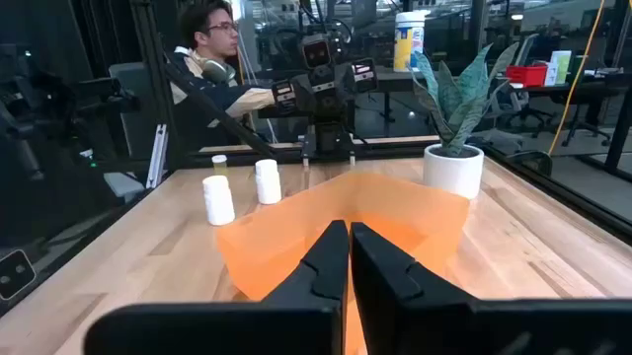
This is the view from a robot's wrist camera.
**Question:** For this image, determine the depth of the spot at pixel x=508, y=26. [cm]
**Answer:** Maybe 309.6 cm.

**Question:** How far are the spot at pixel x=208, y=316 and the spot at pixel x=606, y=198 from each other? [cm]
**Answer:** Estimated: 278.5 cm.

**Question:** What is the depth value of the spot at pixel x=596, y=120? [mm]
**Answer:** 3024 mm.

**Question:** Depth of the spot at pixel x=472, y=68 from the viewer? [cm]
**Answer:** It's roughly 51.2 cm from the lens.

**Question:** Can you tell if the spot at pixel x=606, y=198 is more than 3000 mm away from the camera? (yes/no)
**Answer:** no

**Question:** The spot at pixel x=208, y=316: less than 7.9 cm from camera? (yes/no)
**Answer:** yes

